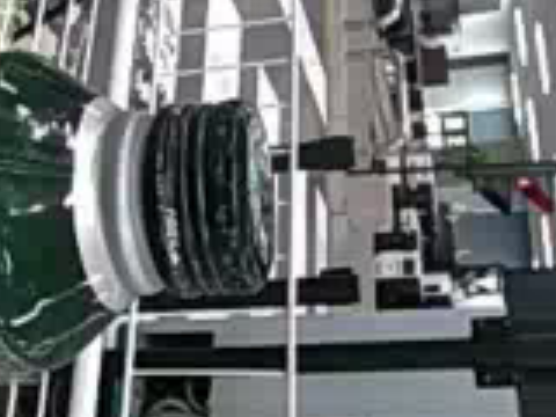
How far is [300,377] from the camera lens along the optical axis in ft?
6.754

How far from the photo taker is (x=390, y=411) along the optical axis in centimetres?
196.5

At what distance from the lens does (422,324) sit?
203.1 cm

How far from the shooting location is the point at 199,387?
2095mm

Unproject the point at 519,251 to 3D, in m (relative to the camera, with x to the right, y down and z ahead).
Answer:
(2.414, 0.440, 7.814)

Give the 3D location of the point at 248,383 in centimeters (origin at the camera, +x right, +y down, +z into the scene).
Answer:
(-8.6, 48.6, 208.8)

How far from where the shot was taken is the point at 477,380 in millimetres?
1187

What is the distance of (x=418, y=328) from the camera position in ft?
6.647

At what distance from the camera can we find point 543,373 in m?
1.190

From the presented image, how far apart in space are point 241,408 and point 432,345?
96.8 centimetres

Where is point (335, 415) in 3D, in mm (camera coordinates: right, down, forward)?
(146, 543, 1993)

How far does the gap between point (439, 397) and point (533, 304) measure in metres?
0.744

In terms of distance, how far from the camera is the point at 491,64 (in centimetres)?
931.0

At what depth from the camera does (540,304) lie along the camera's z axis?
1281 millimetres
